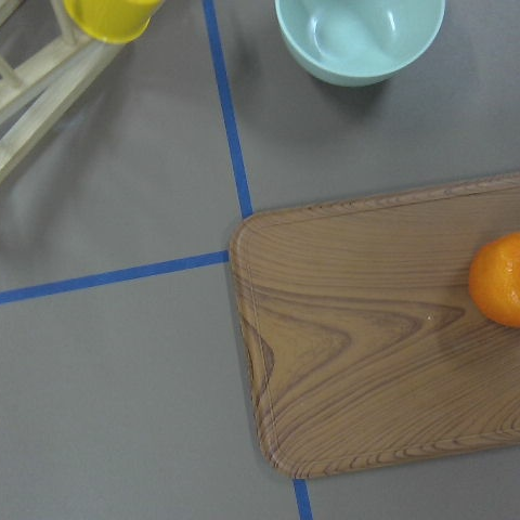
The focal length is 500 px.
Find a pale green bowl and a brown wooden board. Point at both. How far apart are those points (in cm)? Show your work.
Pale green bowl: at (350, 42), depth ≈ 45.2 cm
Brown wooden board: at (381, 368), depth ≈ 40.9 cm
Offset across the image ≈ 28.4 cm
Depth offset = 45.2 - 40.9 = 4.3 cm
Total distance = sqrt(offset across the image^2 + depth offset^2) = sqrt(28.4^2 + 4.3^2) = 28.7 cm
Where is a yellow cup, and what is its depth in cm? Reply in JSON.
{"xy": [109, 21], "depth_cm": 38.9}
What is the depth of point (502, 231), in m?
0.422
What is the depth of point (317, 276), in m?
0.419
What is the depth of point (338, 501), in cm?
40.6
